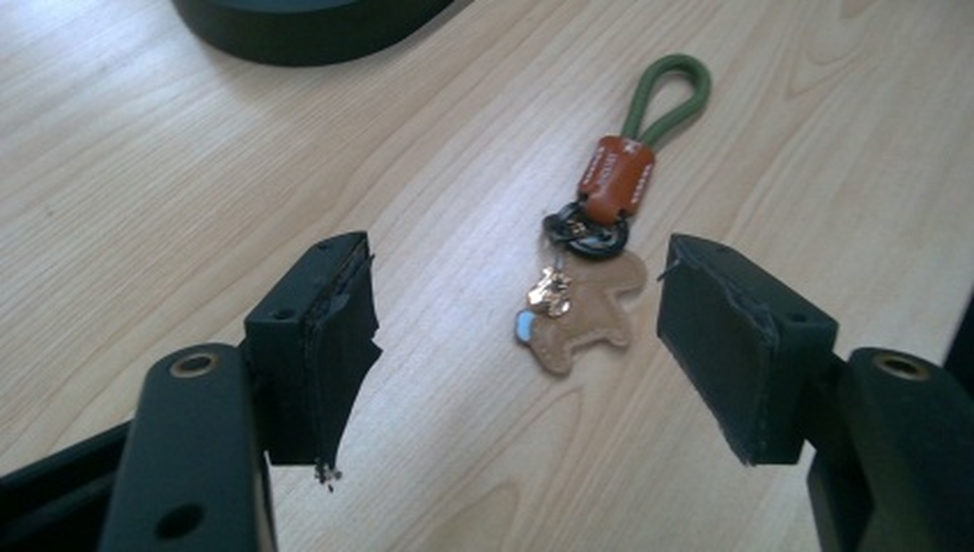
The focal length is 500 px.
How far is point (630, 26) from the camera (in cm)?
25.3
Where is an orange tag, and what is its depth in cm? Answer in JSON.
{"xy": [614, 185], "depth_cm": 20.1}
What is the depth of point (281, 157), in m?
0.216
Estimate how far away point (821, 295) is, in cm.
19.5
